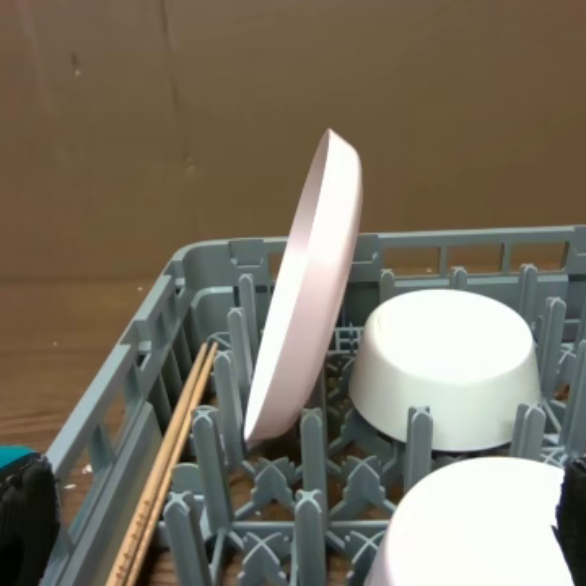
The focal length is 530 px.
the small white cup at pixel (446, 355) measured width	10.3 cm.
lens-to-small white cup at pixel (446, 355) distance	28.9 cm.
the plate at pixel (323, 233) distance to camera	22.9 cm.
the small white cup at pixel (446, 355)–the plate at pixel (323, 233) distance	11.0 cm.
